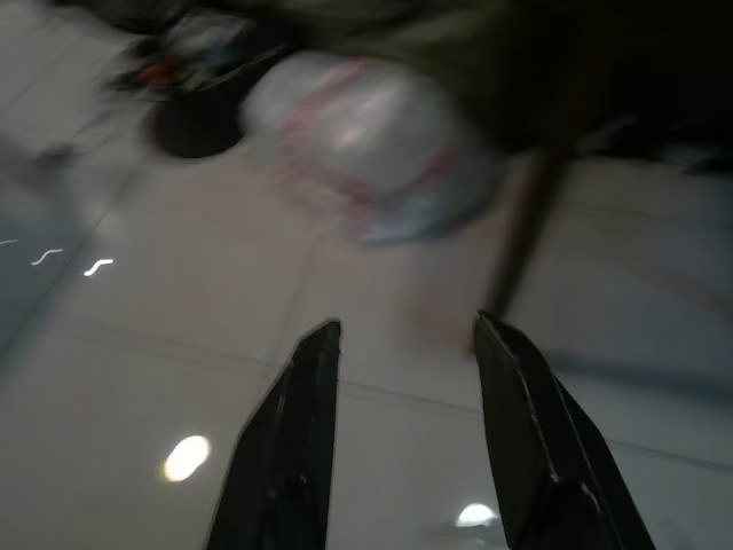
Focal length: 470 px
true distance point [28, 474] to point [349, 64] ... 40.4 in
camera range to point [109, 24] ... 41.2 in
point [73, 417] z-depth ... 35.6 in
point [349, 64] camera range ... 39.6 in
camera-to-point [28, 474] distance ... 34.0 in
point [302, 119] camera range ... 38.4 in
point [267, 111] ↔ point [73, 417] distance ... 29.2 in
